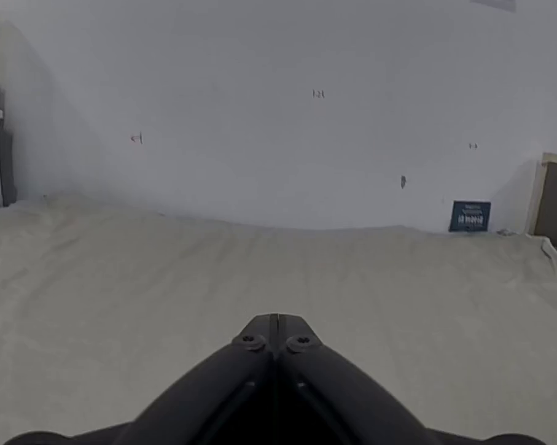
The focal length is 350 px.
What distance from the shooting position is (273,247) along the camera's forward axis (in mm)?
1004

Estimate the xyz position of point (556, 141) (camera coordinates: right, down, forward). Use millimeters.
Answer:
(1172, -290, 1130)

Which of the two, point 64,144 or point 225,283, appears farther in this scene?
point 64,144

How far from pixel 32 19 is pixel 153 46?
614 millimetres

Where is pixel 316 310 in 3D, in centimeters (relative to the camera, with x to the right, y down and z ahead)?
(7.6, 17.9, 69.1)

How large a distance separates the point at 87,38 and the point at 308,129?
2.999ft

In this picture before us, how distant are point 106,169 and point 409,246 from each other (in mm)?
1115

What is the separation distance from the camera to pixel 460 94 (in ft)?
3.593

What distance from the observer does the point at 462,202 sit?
4.004 ft

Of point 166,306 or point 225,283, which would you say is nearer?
point 166,306

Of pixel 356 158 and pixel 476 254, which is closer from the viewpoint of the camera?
pixel 476 254

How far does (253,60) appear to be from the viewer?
1.082 metres

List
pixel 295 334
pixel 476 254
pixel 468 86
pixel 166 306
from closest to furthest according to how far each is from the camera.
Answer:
pixel 295 334 < pixel 166 306 < pixel 476 254 < pixel 468 86

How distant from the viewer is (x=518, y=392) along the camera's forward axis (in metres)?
0.445

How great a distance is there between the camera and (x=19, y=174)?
48.47 inches

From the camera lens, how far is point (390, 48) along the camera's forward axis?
41.52 inches

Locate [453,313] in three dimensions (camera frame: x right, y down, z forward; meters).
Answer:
(0.372, 0.208, 0.681)

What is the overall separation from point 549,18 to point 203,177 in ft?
5.087

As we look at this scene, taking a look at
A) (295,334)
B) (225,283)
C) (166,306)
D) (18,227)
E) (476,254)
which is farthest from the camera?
(476,254)

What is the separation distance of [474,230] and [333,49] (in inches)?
34.82

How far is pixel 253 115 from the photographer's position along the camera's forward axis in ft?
3.744

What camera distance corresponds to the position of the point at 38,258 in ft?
2.377

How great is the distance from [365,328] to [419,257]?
42.7 centimetres
